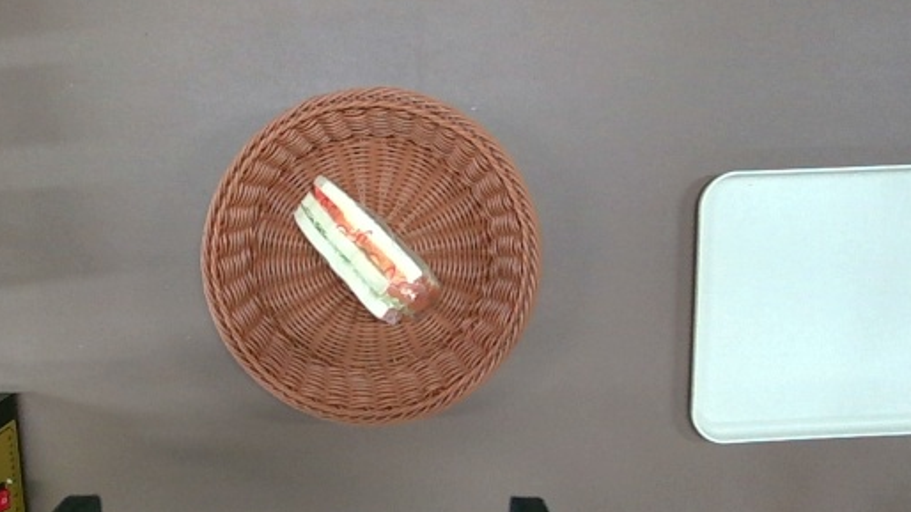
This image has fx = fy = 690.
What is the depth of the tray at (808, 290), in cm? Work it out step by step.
Physical size ≈ 25.4 cm
Edges: (808, 170), (808, 438)
Size in the image = 438 - 170 = 268 px
Depth = focal length × physical size / size in the image = 690 × 25.4 / 268 = 65.4 cm
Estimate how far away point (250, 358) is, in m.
0.572
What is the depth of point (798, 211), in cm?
61.9
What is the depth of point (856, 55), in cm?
60.3
